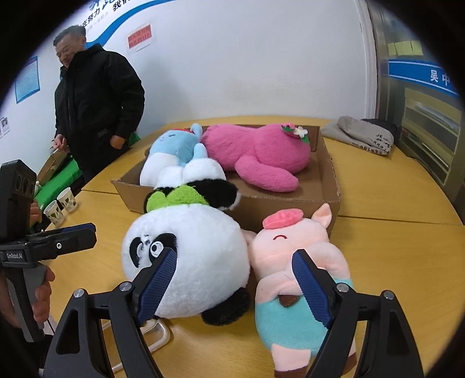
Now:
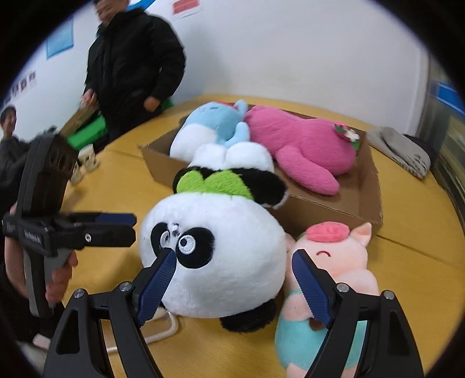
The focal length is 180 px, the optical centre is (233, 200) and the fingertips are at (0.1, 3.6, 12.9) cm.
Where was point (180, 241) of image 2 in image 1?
[151, 248]
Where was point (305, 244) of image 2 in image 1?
[264, 234]
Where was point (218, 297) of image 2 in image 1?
[189, 289]
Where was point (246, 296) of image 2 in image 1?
[214, 284]
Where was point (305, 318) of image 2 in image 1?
[274, 297]
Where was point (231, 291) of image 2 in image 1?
[199, 281]
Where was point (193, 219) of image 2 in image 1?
[159, 228]
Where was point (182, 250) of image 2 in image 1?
[154, 254]
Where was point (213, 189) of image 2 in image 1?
[174, 202]
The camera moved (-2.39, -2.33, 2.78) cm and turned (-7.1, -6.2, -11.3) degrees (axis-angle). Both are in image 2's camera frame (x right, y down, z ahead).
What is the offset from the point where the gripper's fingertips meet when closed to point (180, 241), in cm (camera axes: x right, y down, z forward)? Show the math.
In image 1: (151, 248)
Lens distortion: significant, but it mostly cancels in the depth
Corrected for the turn = (151, 248) rotated by (7.1, 6.2, 11.3) degrees = (170, 209)
Shift in y = 209 − 241 = -32 px
Pixels from centre = 209 − 200 = 9 px
Depth = (focal length × move down − pixels from centre × move ahead) / shift = (180 × (-2.33) − 9 × 2.78) / (-32) = (-419.4 − 25.02) / (-32) = -444.42 / (-32) = 13.9 cm
Right of the camera ≈ -4.3 cm
Down from the camera ≈ 3.3 cm
Offset = (right, down, depth) − fingertips = (-4.3, 3.3, 13.9) − (0.1, 3.6, 12.9) = (-4.4, -0.3, 1.0) cm
Between the fingers? maybe
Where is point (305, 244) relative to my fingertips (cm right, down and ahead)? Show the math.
In image 1: (264, 234)
Lens distortion: too large to triangulate
Depth by eye ≈ 17.0 cm
Right of the camera ≈ 7.4 cm
Down from the camera ≈ 4.5 cm
Offset = (right, down, depth) − fingertips = (7.4, 4.5, 17.0) − (0.1, 3.6, 12.9) = (7.3, 0.9, 4.1) cm
Between the fingers? no
